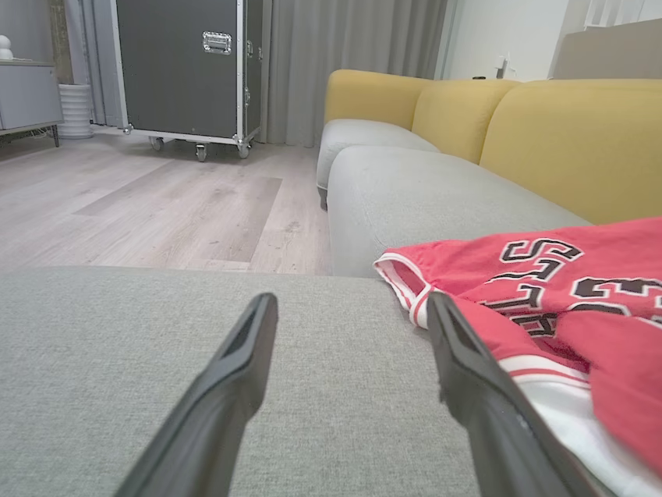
* **camera range to the black wheeled case at [185, 55]:** 2.3 m
* **depth gap the point at [228, 79] vs the point at [522, 34]:** 0.4 m
* **the point at [40, 49] z-depth:** 2.7 m
